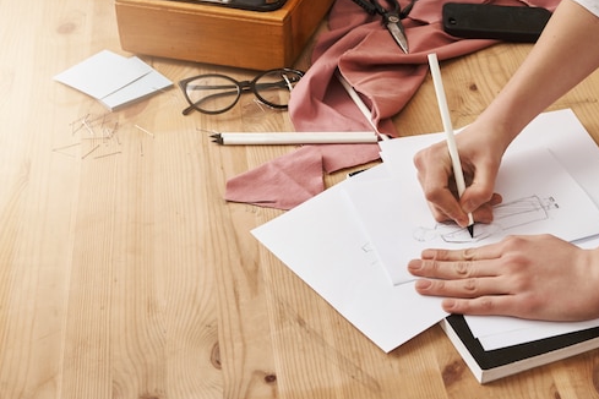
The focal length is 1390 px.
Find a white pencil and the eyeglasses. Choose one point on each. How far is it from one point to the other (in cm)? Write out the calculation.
White pencil: pixel (448, 130), depth ≈ 138.8 cm
Eyeglasses: pixel (232, 89), depth ≈ 155.6 cm
Difference in the image plane ≈ 23.9 cm
Depth difference = 155.6 - 138.8 = 16.8 cm
Straight-line distance = sqrt(difference in the image plane^2 + depth difference^2) = sqrt(23.9^2 + 16.8^2) = 29.2 cm
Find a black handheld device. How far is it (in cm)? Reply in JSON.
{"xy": [494, 21], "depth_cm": 164.0}
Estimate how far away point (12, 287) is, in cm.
131.4
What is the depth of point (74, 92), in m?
1.546
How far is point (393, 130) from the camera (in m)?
1.500
